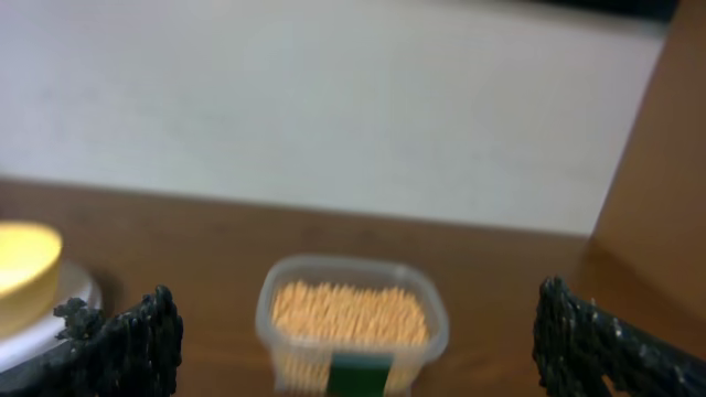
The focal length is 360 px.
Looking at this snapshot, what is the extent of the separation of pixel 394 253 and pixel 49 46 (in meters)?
0.589

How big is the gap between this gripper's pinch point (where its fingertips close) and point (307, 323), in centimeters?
21.5

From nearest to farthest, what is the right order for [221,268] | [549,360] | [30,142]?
[549,360]
[221,268]
[30,142]

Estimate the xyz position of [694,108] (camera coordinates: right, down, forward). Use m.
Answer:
(0.512, -0.131, 0.528)

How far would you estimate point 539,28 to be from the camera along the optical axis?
1.838ft

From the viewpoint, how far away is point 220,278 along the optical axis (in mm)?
424

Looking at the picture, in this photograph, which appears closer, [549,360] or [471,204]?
[549,360]

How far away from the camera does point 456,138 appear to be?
612 mm

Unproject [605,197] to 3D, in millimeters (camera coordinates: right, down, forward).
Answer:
(484, 2, 673)

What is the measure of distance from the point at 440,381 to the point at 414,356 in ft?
0.291

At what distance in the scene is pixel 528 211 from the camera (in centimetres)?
67.4

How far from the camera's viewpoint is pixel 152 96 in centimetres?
55.4

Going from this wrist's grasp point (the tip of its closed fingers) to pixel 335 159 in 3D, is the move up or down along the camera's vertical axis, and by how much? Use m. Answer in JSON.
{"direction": "up", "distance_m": 0.098}

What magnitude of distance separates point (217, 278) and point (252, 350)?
0.122 meters

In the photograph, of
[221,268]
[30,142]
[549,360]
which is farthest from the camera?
[30,142]

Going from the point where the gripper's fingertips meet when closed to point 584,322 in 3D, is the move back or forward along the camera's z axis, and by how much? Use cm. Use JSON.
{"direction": "back", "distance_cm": 2.1}

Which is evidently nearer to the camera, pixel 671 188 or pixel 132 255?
pixel 132 255

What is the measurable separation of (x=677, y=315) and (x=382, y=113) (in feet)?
1.631

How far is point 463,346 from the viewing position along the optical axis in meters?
0.369

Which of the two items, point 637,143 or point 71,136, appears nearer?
point 71,136

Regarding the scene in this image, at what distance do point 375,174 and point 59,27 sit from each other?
521 millimetres

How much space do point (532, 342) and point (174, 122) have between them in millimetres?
582

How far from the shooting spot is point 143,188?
23.88 inches

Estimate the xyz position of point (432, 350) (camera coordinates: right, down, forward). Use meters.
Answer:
(0.062, 0.114, 0.265)

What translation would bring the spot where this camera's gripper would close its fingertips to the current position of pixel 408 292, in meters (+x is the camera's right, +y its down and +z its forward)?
(0.058, 0.059, 0.256)

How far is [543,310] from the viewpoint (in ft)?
0.286

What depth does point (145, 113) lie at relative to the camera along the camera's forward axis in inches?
22.13
